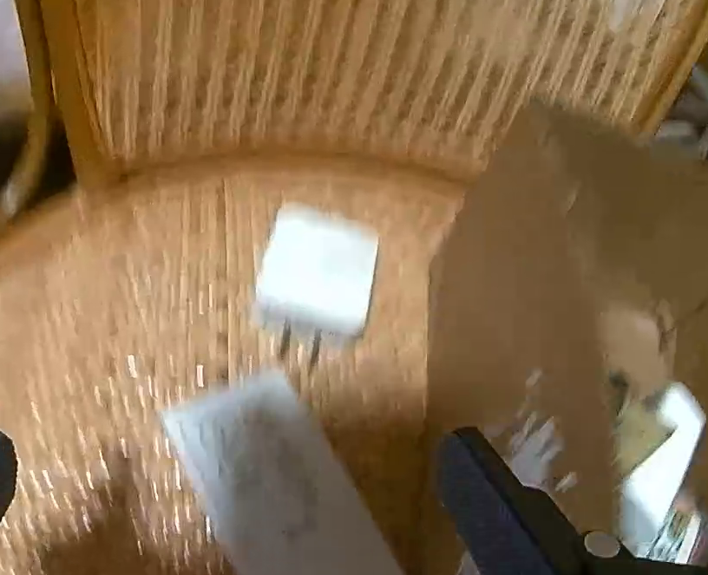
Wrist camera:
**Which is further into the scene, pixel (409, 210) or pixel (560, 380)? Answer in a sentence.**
As for pixel (409, 210) and pixel (560, 380), the farther away is pixel (409, 210).

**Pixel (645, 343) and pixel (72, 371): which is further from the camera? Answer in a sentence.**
Out of pixel (645, 343) and pixel (72, 371), the one further from the camera is pixel (645, 343).

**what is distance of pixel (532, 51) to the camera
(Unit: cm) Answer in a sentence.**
Pixel (532, 51) lies at roughly 25.1cm from the camera.

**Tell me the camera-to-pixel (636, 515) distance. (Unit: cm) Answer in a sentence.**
The z-distance from the camera to pixel (636, 515) is 16.7cm.

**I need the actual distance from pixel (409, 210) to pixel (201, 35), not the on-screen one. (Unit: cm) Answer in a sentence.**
A string stretched from pixel (409, 210) to pixel (201, 35) would measure 14.8cm.

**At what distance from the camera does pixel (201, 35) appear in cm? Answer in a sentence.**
From where the picture was taken, pixel (201, 35) is about 21.1cm away.

